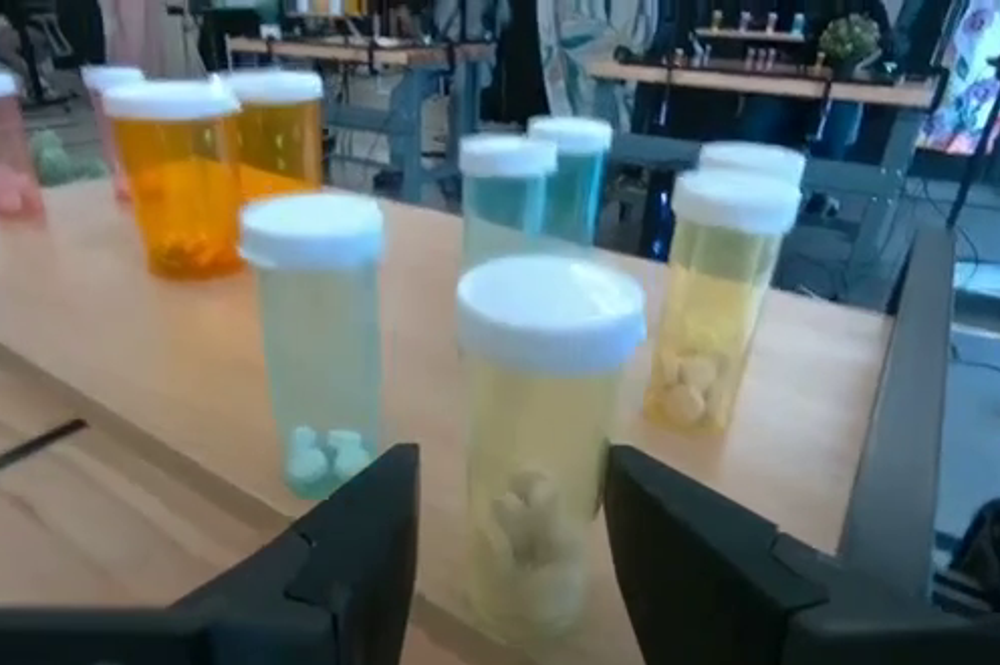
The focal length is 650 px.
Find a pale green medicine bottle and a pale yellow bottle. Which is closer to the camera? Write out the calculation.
Pale green medicine bottle: pixel (311, 232), depth ~ 11.7 cm
Pale yellow bottle: pixel (732, 204), depth ~ 14.4 cm
Depths: 11.7 < 14.4
Answer: pale green medicine bottle
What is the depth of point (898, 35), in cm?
293.9
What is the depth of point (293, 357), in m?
0.13
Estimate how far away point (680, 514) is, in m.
0.08
